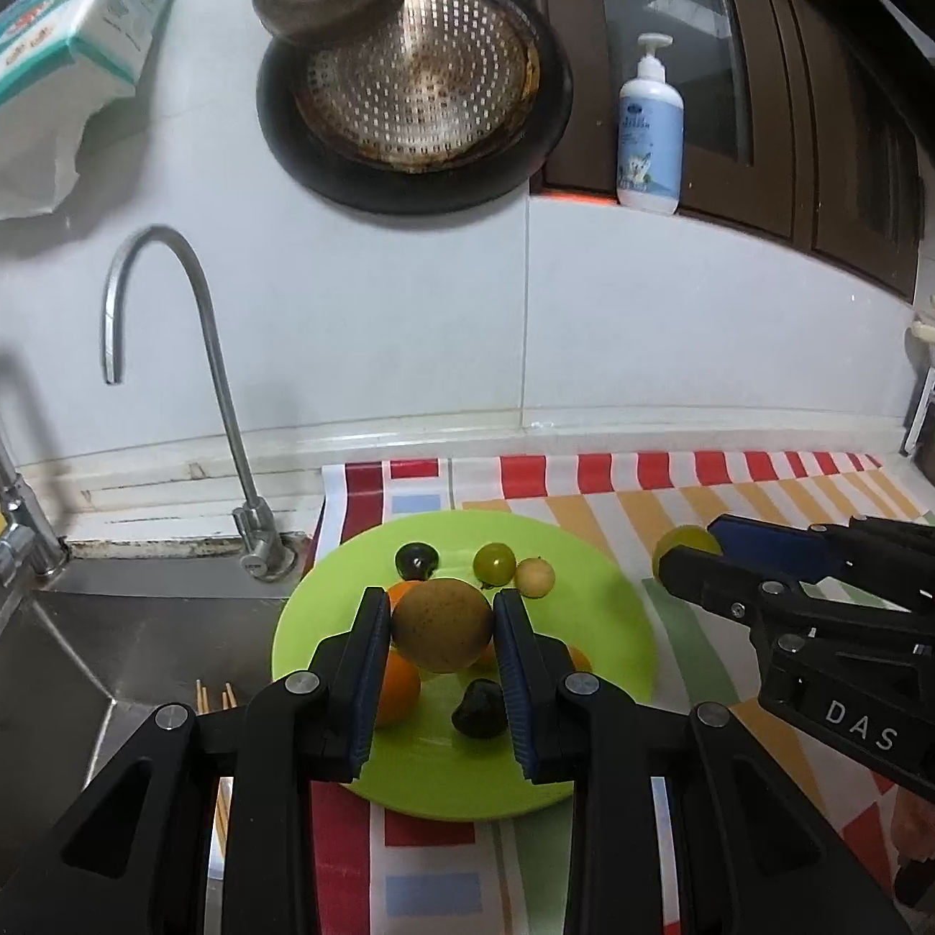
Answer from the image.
Operator: Would you say the brown fruit at 444,621 is wider than 6cm?
Robot: no
Operator: What distance is there between the brown fruit at 444,621 and the green plate at 428,771? No need to be exact.
Robot: 12cm
Operator: The green fruit at 495,563 is how far from the camera? No need to be exact.
Robot: 27cm
